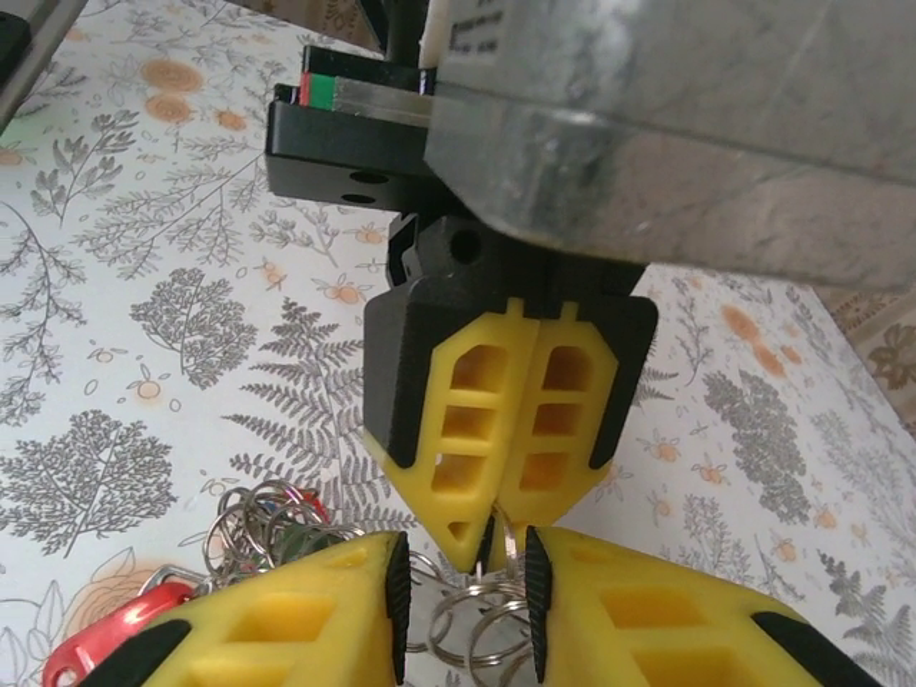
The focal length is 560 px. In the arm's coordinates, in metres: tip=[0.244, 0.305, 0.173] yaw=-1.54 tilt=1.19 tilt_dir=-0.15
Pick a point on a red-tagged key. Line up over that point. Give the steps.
Red-tagged key: pixel (72, 661)
Spot straight below the gripper: (469, 556)
Offset right in the picture ≈ -0.072 m
Offset up in the picture ≈ 0.005 m (as if seen from straight overhead; perspective puts the point's pixel below the landing spot)
Picture right, in the arm's axes = (cos(yaw), sin(yaw)) = (cos(-1.54), sin(-1.54)) = (0.031, -1.000)
Picture up, in the arm's axes = (-sin(yaw), cos(yaw)) = (1.000, 0.031)
Move = offset right · picture right + offset up · picture up = -0.072 · (0.031, -1.000) + 0.005 · (1.000, 0.031) = (0.003, 0.072) m
Goal = tip + move = (0.244, 0.305) + (0.003, 0.072) = (0.247, 0.377) m
Length of the move = √(0.003² + 0.072²) = 0.072 m
Lined up already (within 0.02 m)? 0.072 ≥ 0.02, so no
